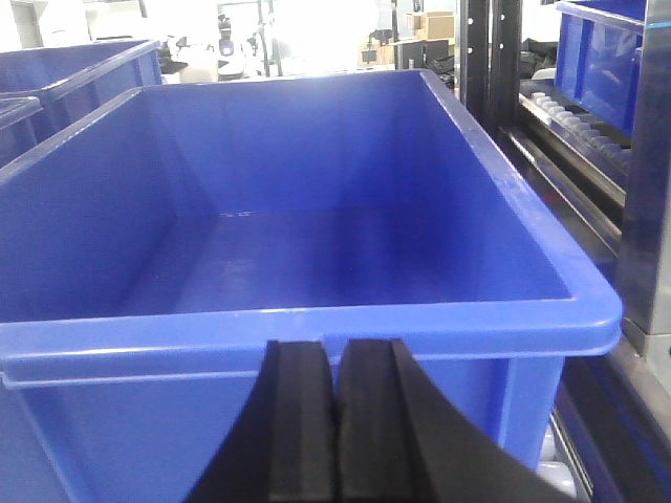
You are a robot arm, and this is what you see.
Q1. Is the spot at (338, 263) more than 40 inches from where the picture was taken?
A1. No

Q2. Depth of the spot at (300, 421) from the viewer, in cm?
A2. ~8.6 centimetres

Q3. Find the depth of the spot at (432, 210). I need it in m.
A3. ~0.527 metres

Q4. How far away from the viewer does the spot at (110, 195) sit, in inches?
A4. ~19.8 inches

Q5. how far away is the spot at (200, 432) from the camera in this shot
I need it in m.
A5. ~0.234 metres

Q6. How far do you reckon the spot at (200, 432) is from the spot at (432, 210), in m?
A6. ~0.352 metres

